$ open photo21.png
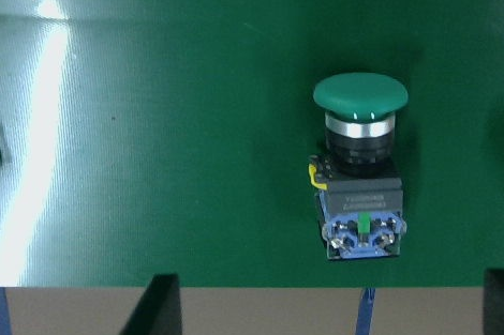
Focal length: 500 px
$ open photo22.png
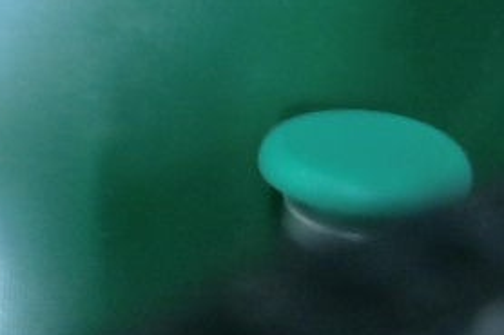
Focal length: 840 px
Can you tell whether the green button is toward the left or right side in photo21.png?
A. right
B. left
A. right
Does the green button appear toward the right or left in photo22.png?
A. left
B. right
B. right
